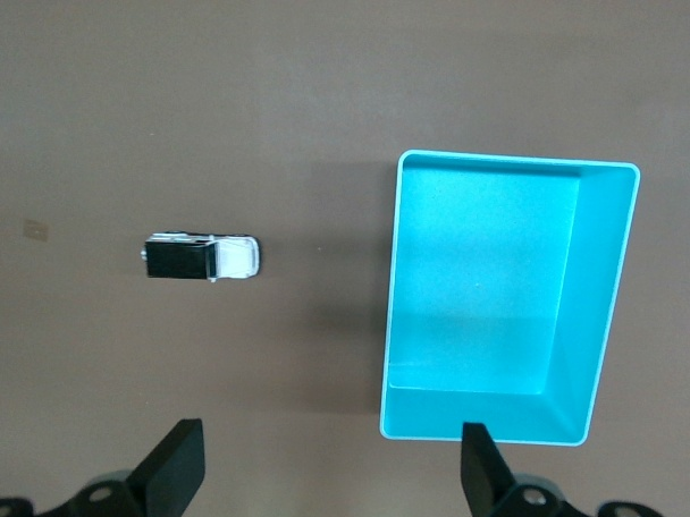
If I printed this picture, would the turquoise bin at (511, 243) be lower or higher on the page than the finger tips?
higher
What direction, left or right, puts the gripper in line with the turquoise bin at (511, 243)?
right
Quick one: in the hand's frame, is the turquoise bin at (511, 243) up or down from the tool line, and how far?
53 millimeters up
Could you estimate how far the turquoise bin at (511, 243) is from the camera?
about 547 millimeters
